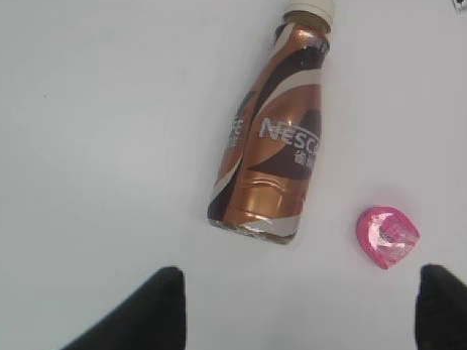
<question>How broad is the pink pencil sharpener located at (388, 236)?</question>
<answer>1.5 inches</answer>
